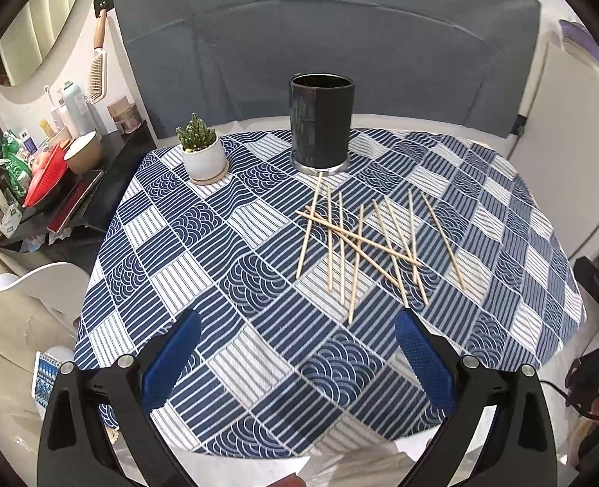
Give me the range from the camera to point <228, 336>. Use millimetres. about 256 millimeters
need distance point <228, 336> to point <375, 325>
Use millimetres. about 171 millimeters
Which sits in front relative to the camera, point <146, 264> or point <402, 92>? point <146, 264>
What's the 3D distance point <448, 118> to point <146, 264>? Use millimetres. about 820 millimeters
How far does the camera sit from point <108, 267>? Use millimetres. about 308 millimeters
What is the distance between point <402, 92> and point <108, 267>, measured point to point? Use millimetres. about 747 millimeters
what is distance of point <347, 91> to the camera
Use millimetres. about 303 millimeters
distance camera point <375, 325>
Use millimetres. about 262 millimeters
